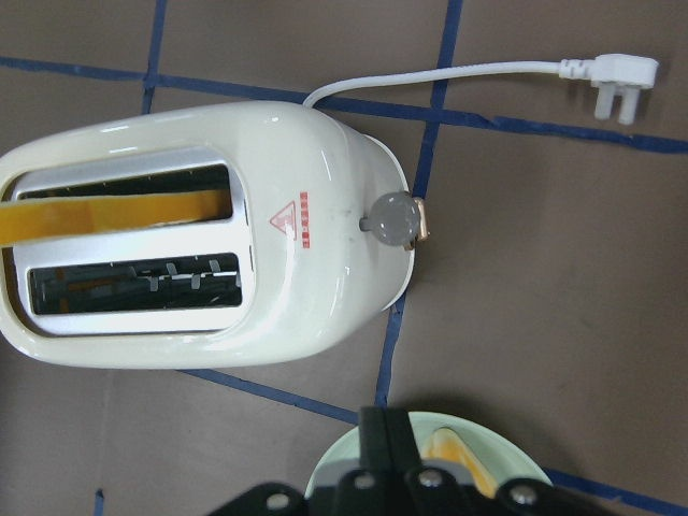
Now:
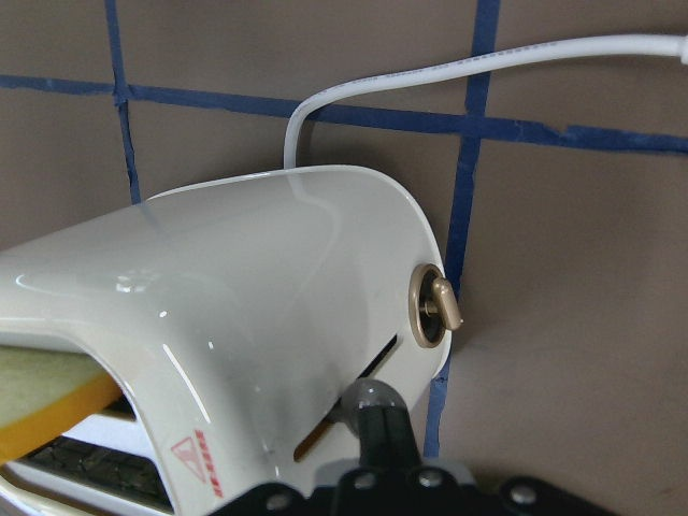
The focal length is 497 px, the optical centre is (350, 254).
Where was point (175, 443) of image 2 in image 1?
[276, 213]
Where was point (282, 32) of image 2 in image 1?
[304, 46]
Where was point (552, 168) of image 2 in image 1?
[485, 143]
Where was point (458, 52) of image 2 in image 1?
[428, 65]
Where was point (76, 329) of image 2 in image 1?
[209, 137]
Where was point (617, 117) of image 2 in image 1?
[524, 111]
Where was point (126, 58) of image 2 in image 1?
[162, 54]
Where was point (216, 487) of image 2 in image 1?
[305, 240]
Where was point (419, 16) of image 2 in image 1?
[405, 43]
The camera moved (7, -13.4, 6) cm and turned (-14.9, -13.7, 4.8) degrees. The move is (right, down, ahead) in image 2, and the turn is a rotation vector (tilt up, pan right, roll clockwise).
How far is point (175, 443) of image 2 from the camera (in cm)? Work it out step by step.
In image 1: (276, 213)
Lens distortion: small
Corrected for the turn = (276, 213) rotated by (14.9, 13.7, -4.8) degrees = (386, 79)
Parallax in y = 79 − 443 = -364 px
Pixels from centre = 79 − 254 = -175 px
Depth = (focal length × move down − pixels from centre × move ahead) / parallax = (497 × (-13.4) − (-175) × 6) / (-364) = (-6659.8 − (-1050)) / (-364) = -5609.8 / (-364) = 15.4 cm
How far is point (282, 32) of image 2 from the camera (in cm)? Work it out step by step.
In image 1: (304, 46)
Lens distortion: small
Corrected for the turn = (304, 46) rotated by (14.9, 13.7, -4.8) degrees = (400, -130)
Parallax in y = -130 − 32 = -162 px
Pixels from centre = -130 − 254 = -384 px
Depth = (focal length × move down − pixels from centre × move ahead) / parallax = (497 × (-13.4) − (-384) × 6) / (-162) = (-6659.8 − (-2304)) / (-162) = -4355.8 / (-162) = 26.9 cm
